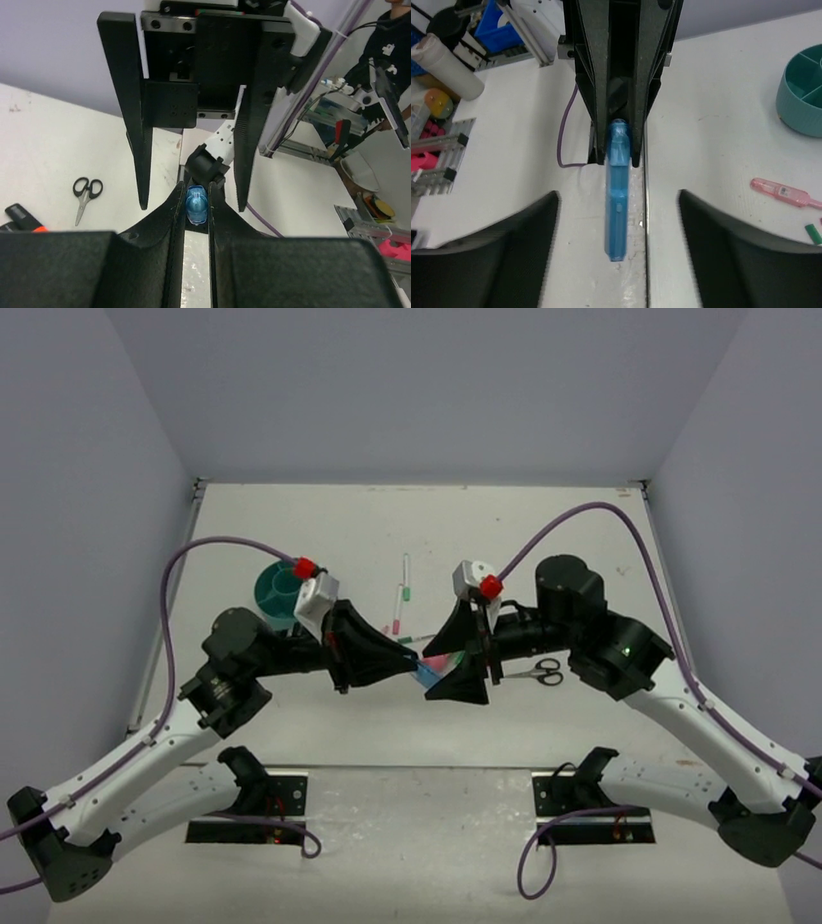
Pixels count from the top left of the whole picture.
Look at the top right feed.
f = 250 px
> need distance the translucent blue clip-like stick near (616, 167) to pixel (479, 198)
It's about 596 millimeters.
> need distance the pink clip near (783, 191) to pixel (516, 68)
It's about 798 millimeters.
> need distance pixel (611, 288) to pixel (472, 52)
It's about 2230 millimeters.
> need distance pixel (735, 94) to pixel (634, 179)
It's about 288 millimeters.
